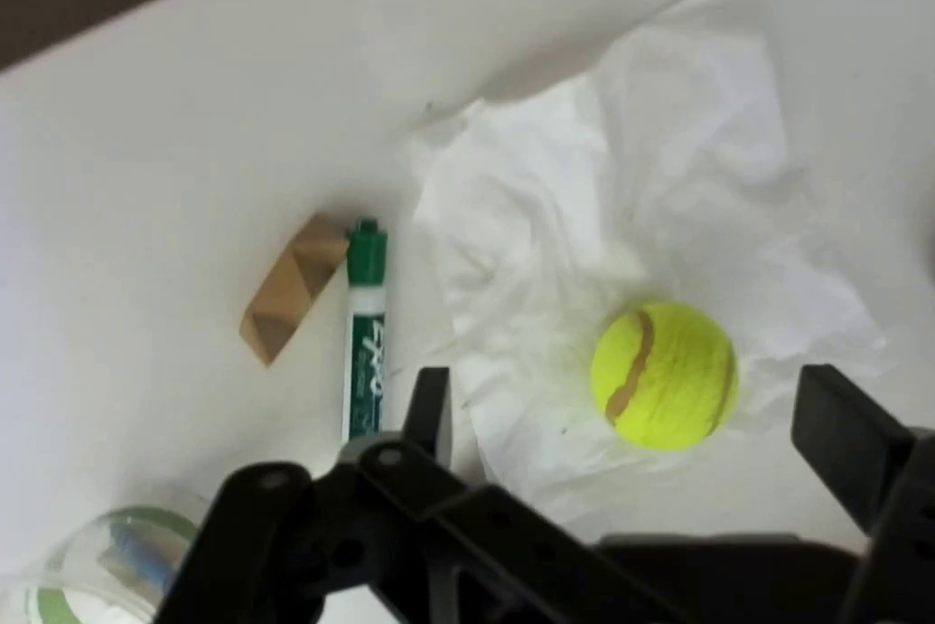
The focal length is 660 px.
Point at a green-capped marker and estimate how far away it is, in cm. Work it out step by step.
Position in the image: (368, 238)
Edges: (362, 435), (368, 218)
Apparent size = √((368 - 362)² + (435 - 218)²) = 217 px
Physical size ≈ 9.4 cm
Depth = focal length × physical size / apparent size = 660 × 9.4 / 217 = 28.6 cm
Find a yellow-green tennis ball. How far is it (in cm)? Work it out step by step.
Position in the image: (665, 381)
Edges: (664, 302), (664, 449)
Apparent size = 449 - 302 = 147 px
Physical size ≈ 6.1 cm
Depth = focal length × physical size / apparent size = 660 × 6.1 / 147 = 27.4 cm
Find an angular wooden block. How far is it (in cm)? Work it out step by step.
Position in the image: (312, 256)
Edges: (251, 347), (334, 223)
Apparent size = √((334 - 251)² + (347 - 223)²) = 149 px
Physical size ≈ 6.2 cm
Depth = focal length × physical size / apparent size = 660 × 6.2 / 149 = 27.5 cm
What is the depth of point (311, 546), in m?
0.11
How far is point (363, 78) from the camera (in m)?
0.28
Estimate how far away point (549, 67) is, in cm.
28.9
